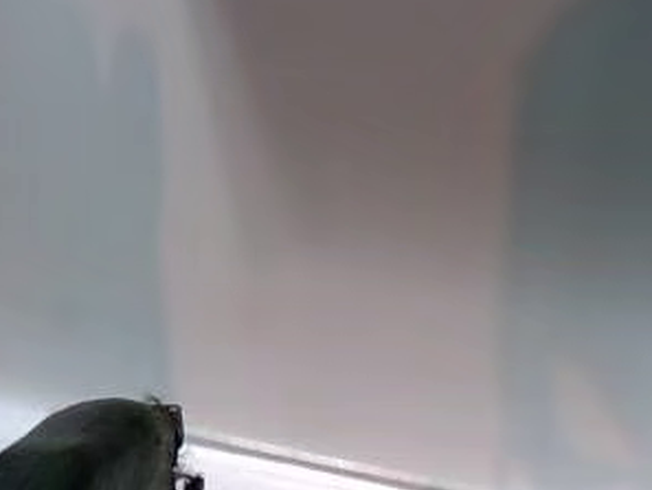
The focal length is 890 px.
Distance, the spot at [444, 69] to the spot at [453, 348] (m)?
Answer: 0.08 m
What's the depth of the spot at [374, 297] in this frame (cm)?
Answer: 25 cm
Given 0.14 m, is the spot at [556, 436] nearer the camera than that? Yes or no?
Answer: No
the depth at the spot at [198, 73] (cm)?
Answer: 25 cm
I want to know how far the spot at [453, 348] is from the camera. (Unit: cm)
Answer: 25 cm
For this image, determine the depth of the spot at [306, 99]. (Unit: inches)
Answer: 10 in
